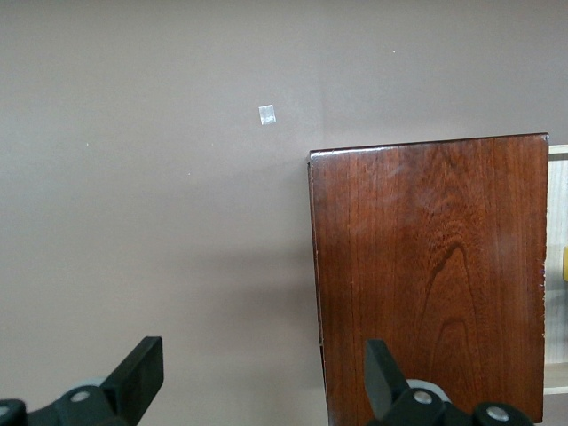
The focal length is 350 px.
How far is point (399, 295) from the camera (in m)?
0.390
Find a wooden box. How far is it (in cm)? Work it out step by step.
Pixel: (435, 266)
Opposite edges: (315, 279), (545, 279)
Size in the image = 545 - 315 = 230 px
Real size ≈ 25.9 cm
Distance = focal length · real size / size in the image = 350 · 25.9 / 230 = 39.4 cm
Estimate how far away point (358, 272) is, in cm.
38.7
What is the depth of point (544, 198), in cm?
37.2
